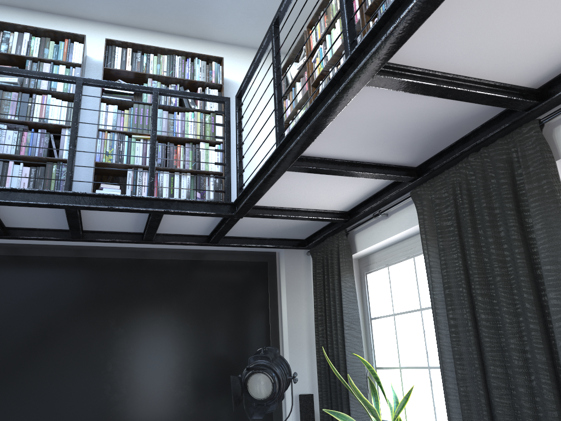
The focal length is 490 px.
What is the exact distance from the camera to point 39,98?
12.6ft

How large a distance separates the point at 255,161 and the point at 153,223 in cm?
139

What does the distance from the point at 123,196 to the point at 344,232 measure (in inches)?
62.7

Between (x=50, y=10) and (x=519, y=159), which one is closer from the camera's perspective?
(x=519, y=159)

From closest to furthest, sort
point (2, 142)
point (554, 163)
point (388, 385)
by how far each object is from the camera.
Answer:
1. point (554, 163)
2. point (388, 385)
3. point (2, 142)

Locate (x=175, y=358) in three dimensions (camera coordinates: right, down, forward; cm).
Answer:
(-84, 134, 389)

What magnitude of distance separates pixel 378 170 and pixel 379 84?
996 millimetres

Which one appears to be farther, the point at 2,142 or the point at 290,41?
the point at 290,41

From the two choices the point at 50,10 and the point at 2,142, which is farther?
the point at 50,10

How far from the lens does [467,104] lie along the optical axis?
7.08ft

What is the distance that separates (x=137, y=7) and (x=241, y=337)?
120 inches

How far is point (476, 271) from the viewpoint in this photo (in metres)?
2.25

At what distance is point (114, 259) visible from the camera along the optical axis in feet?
13.1

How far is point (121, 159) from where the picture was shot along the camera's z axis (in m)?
3.88

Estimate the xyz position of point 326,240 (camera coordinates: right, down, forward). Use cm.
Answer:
(37, 40, 389)

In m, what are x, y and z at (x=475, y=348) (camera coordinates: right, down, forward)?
(0.89, 0.72, 2.22)

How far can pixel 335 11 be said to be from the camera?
12.0 feet

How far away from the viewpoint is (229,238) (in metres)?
4.19

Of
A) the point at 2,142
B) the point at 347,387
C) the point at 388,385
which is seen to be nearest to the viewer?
the point at 347,387

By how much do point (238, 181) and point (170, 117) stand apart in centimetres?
116

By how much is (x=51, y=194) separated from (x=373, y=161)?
1966 mm

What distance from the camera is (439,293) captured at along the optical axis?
8.23 ft

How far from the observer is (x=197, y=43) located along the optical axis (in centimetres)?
481
